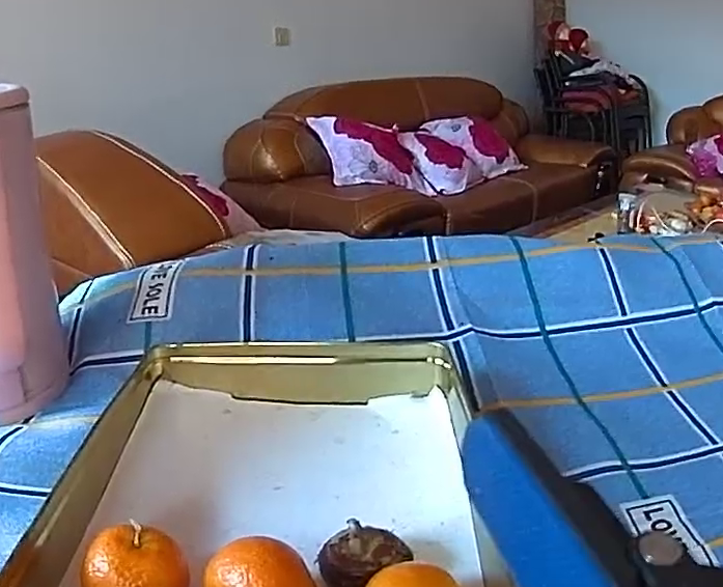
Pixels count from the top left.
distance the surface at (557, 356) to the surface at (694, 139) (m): 3.672
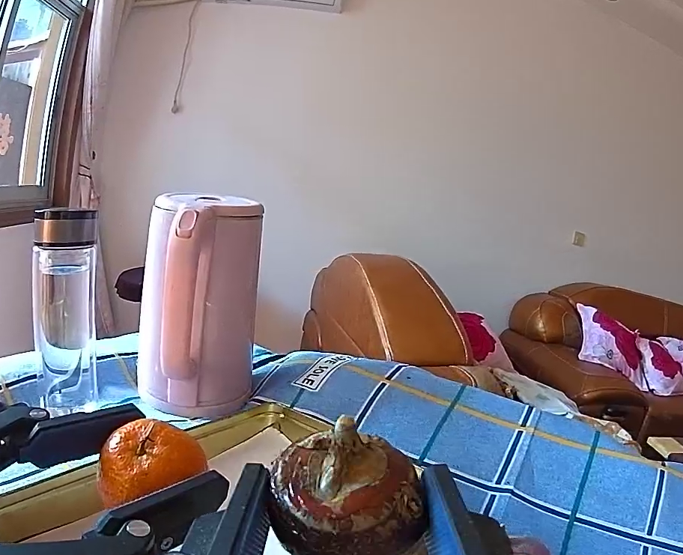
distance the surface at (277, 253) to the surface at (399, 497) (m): 2.501
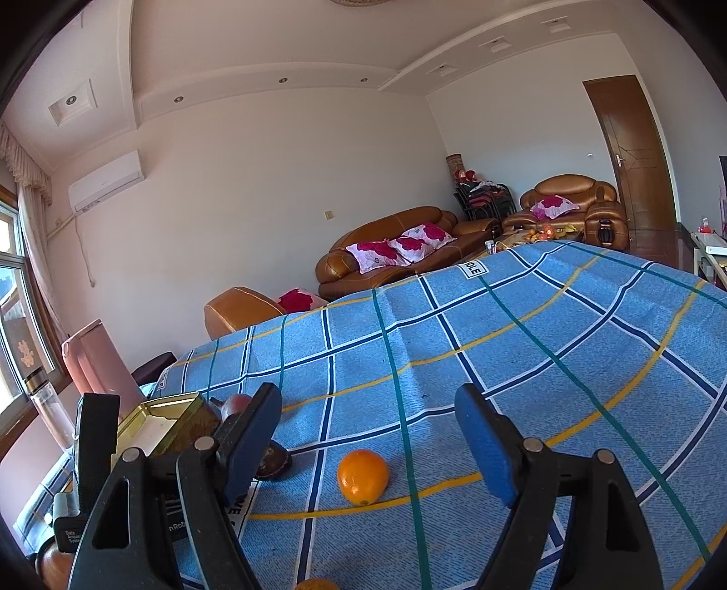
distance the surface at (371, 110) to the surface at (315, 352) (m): 3.905
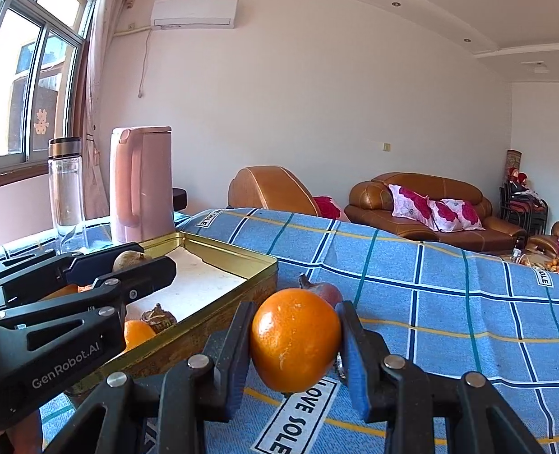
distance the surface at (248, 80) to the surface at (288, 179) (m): 1.413
